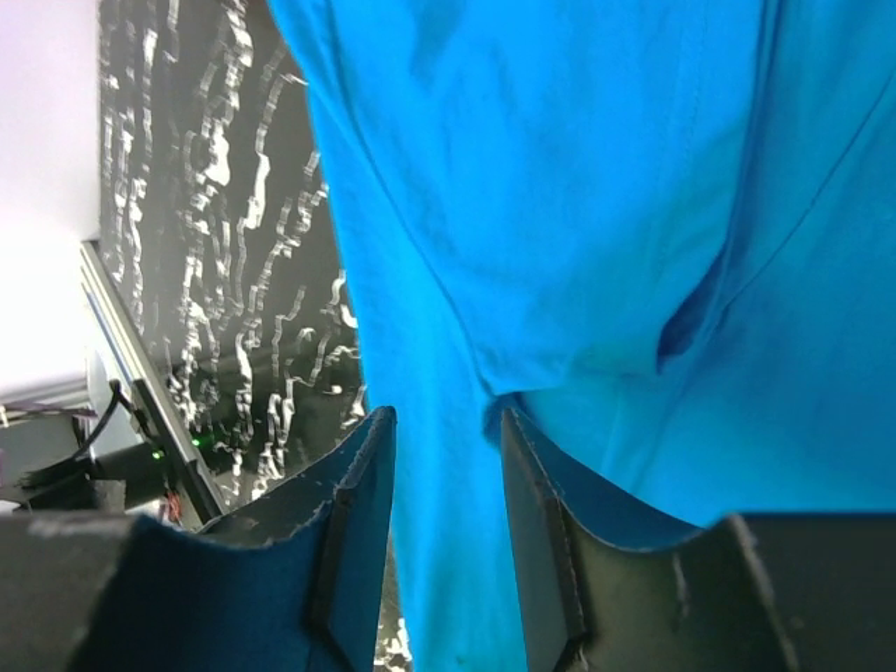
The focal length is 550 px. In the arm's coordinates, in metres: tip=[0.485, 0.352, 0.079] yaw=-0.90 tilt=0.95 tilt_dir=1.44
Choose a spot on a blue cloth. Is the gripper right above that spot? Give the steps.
Blue cloth: pixel (613, 210)
Going straight down, the gripper lands at: (561, 370)
Error right in the image ≈ 0.015 m
Error up in the image ≈ 0.052 m
Image right, in the arm's axes = (cos(yaw), sin(yaw)) = (cos(-0.90), sin(-0.90)) = (0.622, -0.783)
Image up, in the arm's axes = (-sin(yaw), cos(yaw)) = (0.783, 0.622)
Move = error right × image right + error up × image up = 0.015 × (0.622, -0.783) + 0.052 × (0.783, 0.622) = (0.050, 0.021) m
Goal = tip + move = (0.485, 0.352) + (0.050, 0.021) = (0.535, 0.373) m
Distance to move = √(0.050² + 0.021²) = 0.054 m
Lined up (within 0.02 m)? 0.054 ≥ 0.02, so no
